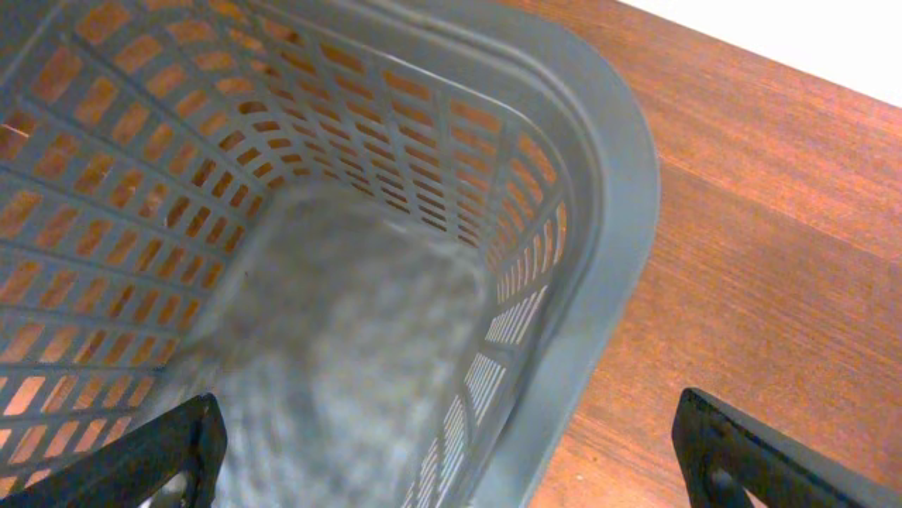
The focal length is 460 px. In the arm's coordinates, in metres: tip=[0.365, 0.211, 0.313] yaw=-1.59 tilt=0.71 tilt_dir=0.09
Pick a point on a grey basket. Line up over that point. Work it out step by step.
Grey basket: pixel (186, 105)
Going straight down, the gripper lands at: (483, 382)
Offset right in the picture ≈ -0.192 m
Offset up in the picture ≈ 0.178 m
Picture right, in the arm's axes = (cos(yaw), sin(yaw)) = (cos(-1.59), sin(-1.59)) = (-0.019, -1.000)
Picture up, in the arm's axes = (-sin(yaw), cos(yaw)) = (1.000, -0.019)
Move = offset right × picture right + offset up × picture up = -0.192 × (-0.019, -1.000) + 0.178 × (1.000, -0.019) = (0.182, 0.189) m
New position = tip + move = (0.365, 0.211) + (0.182, 0.189) = (0.547, 0.400) m
Length of the move = √(0.182² + 0.189²) = 0.262 m
Lined up to begin with (within 0.02 m)? 0.262 ≥ 0.02, so no
